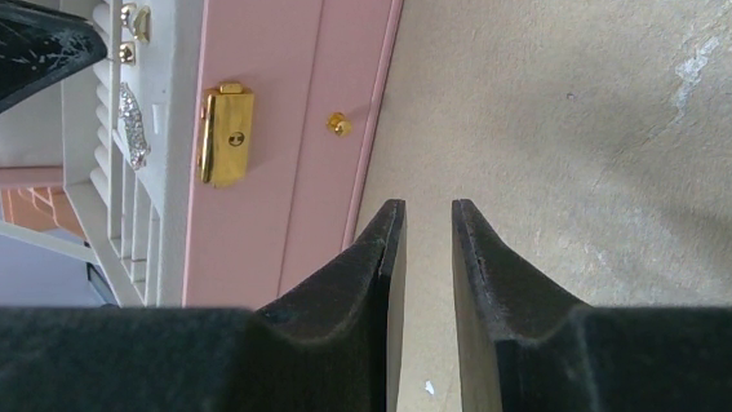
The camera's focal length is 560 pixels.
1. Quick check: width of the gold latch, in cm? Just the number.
1.5
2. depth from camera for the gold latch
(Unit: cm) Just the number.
18.3
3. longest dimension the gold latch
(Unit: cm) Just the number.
3.7
